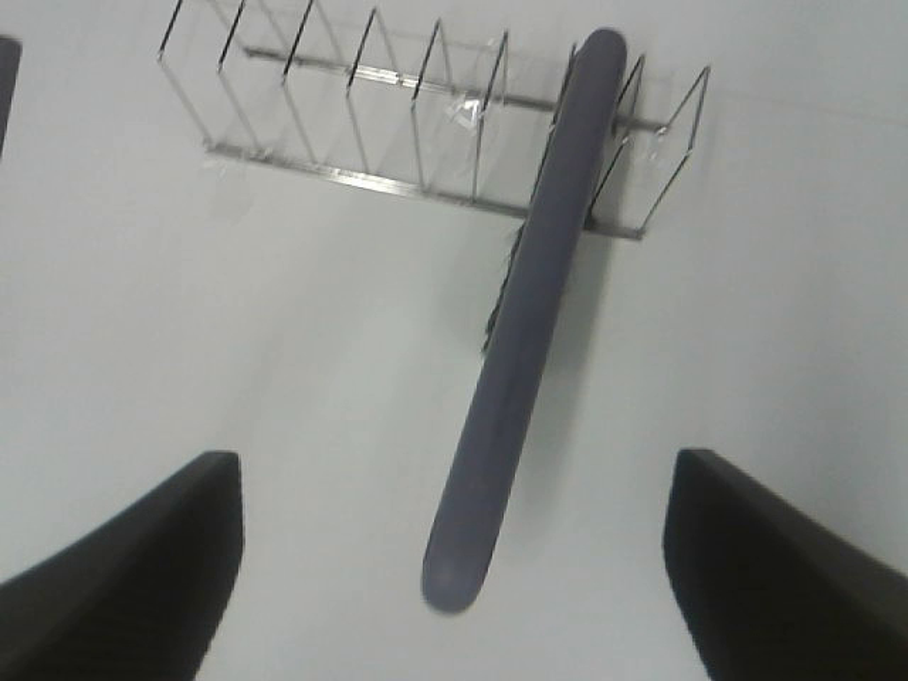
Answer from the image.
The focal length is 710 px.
tcp to the racked grey-purple hand brush at column 528, row 327 along the approach axis, how far
209 mm more.
What's the horizontal offset of the racked grey-purple hand brush at column 528, row 327 from the tool tip in this view?
Just about 39 mm to the right.
